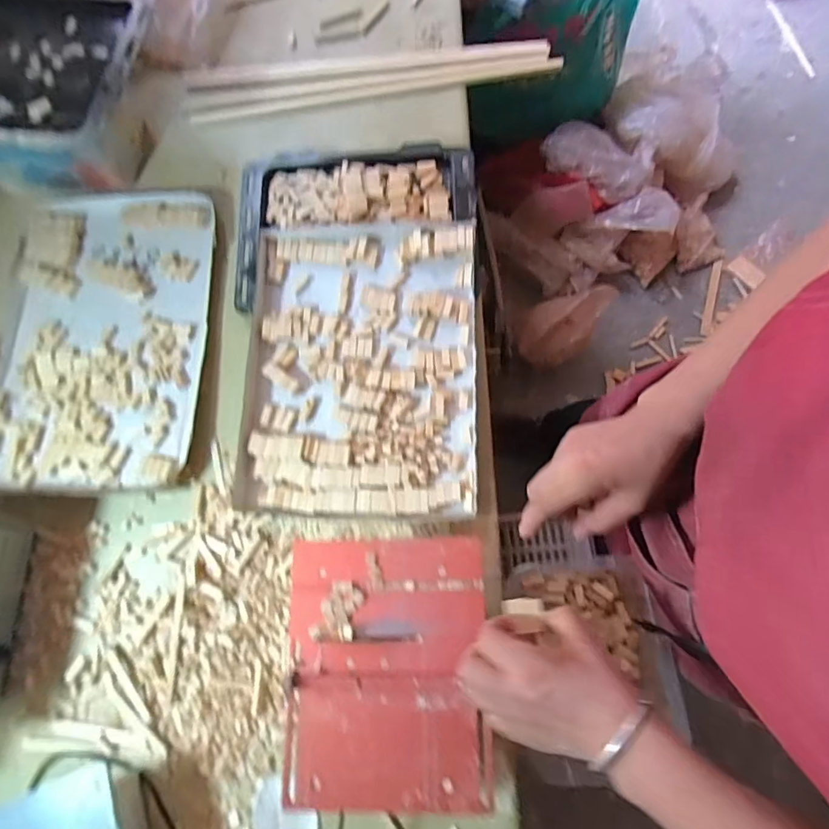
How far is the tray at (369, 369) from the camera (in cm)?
64.9
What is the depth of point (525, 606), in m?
0.447
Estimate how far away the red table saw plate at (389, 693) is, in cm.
47.8
